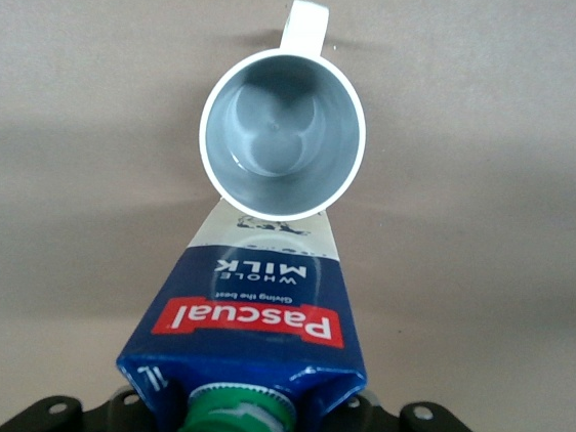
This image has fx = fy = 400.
Point (x=220, y=338) is how far from the camera in inches? Leave out the unit. Answer: 4.3
how far away is point (x=127, y=55) from the camera in this shot
I need it in inches. Leave out the unit. Answer: 10.5
Which of the milk near (x=248, y=329) or point (x=187, y=102) is the shorter distance from the camera? Answer: milk near (x=248, y=329)
Quick one: depth of the cup in inches? Leave out the unit. Answer: 11.1
